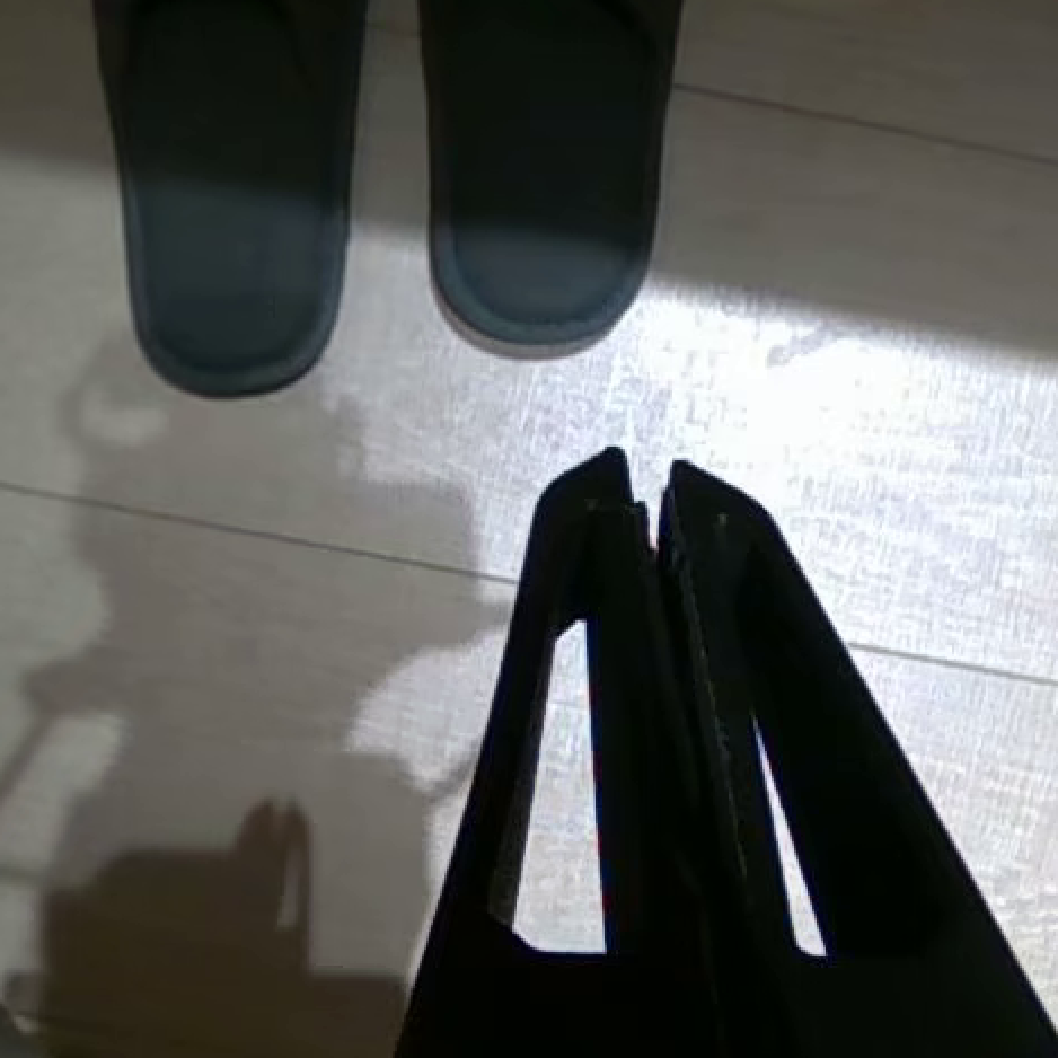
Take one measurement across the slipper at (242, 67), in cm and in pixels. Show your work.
True size ≈ 9.4 cm
Edge pixels: (102, 67), (359, 67)
Size in the image = 359 - 102 = 257 px
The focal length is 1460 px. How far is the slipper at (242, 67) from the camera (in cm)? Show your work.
Depth = focal length * true size / size in the image = 1460 * 9.4 / 257 = 53.4 cm
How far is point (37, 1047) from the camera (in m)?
0.549
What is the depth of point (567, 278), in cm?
52.5
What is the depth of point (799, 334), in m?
0.552
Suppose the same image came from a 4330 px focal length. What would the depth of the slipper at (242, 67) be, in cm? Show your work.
Depth = focal length * true size / size in the image = 4330 * 9.4 / 257 = 158.4 cm
